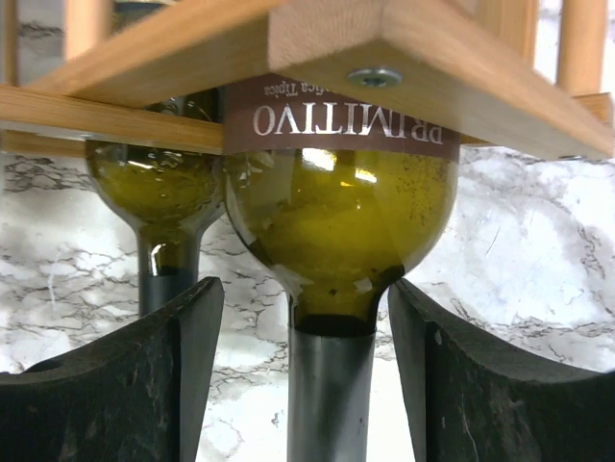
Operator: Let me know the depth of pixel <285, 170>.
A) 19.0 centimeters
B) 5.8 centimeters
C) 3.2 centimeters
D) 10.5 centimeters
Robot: D
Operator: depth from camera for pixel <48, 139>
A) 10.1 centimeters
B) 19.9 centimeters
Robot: B
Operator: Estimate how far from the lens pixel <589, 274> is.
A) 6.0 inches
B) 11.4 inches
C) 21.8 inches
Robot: B
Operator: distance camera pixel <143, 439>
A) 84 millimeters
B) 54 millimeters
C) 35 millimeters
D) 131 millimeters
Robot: A
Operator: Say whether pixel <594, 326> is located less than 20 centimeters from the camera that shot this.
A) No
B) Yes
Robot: A
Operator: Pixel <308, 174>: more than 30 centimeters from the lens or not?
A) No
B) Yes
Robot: A
